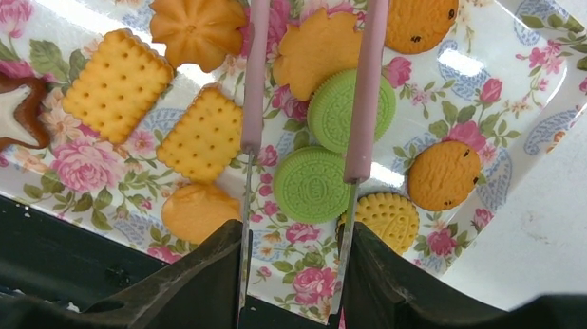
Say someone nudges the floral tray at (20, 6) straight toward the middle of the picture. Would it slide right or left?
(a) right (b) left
(a)

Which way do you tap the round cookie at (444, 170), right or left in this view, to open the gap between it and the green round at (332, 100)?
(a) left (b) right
(b)

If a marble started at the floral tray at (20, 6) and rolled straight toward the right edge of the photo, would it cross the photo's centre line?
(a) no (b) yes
(b)

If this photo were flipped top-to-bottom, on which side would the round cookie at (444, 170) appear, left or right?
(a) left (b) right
(b)

